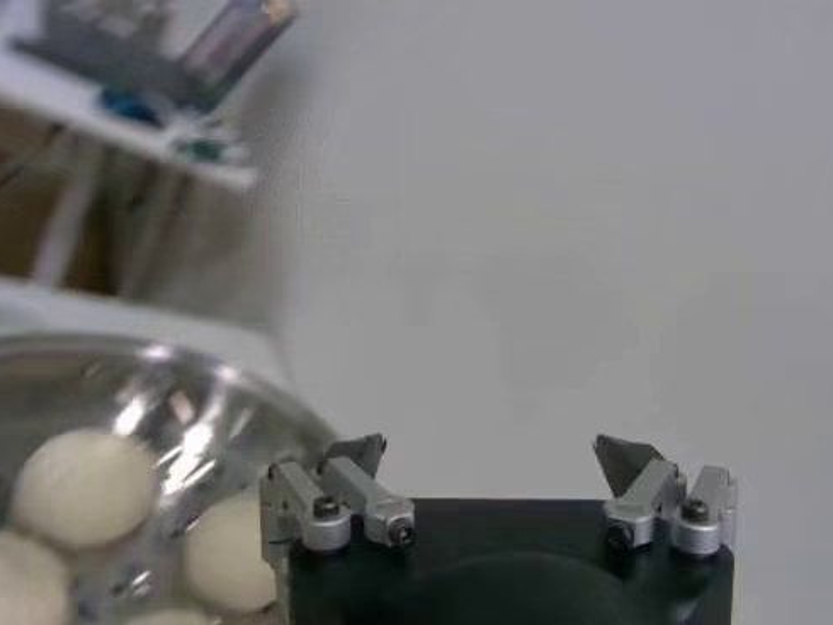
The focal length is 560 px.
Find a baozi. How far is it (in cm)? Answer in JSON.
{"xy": [84, 489], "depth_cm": 33.1}
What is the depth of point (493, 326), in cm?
58.4
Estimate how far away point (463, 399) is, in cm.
59.7
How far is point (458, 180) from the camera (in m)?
0.68
